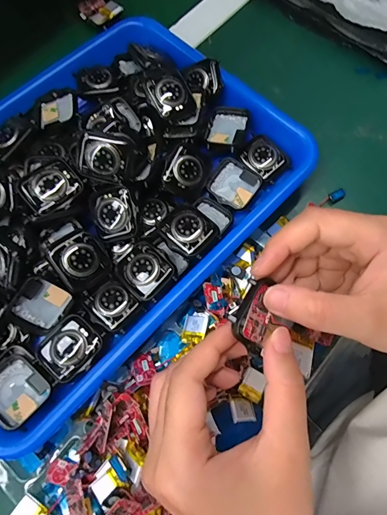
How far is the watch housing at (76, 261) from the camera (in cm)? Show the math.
Edge pixels: (64, 236), (99, 284)
True size ≈ 4.4 cm
Apparent size = √((99 - 64)² + (284 - 236)²) = 59 px
Focal length ≈ 350 px
Depth = focal length · true size / apparent size = 350 · 4.4 / 59 = 26.1 cm
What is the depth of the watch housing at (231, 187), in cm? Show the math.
Edge pixels: (214, 172), (253, 197)
True size ≈ 3.9 cm
Apparent size = √((253 - 214)² + (197 - 172)²) = 46 px
Depth = focal length · true size / apparent size = 350 · 3.9 / 46 = 29.7 cm
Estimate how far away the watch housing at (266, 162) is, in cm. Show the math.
Edge pixels: (247, 142), (280, 174)
True size ≈ 3.9 cm
Apparent size = √((280 - 247)² + (174 - 142)²) = 46 px
Depth = focal length · true size / apparent size = 350 · 3.9 / 46 = 29.7 cm
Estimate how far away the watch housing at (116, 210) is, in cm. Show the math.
Edge pixels: (113, 186), (113, 240)
True size ≈ 4.1 cm
Apparent size = 240 - 186 = 54 px
Depth = focal length · true size / apparent size = 350 · 4.1 / 54 = 26.6 cm
